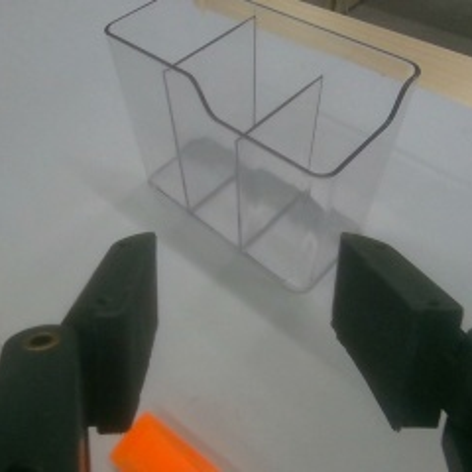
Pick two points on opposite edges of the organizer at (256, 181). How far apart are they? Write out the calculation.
Actual size ≈ 13.1 cm
Edge pixels: (123, 89), (375, 183)
Apparent size = √((375 − 123)² + (183 − 89)²) = 269 px
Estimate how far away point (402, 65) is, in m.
0.169
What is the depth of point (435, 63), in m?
0.365
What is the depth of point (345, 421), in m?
0.184
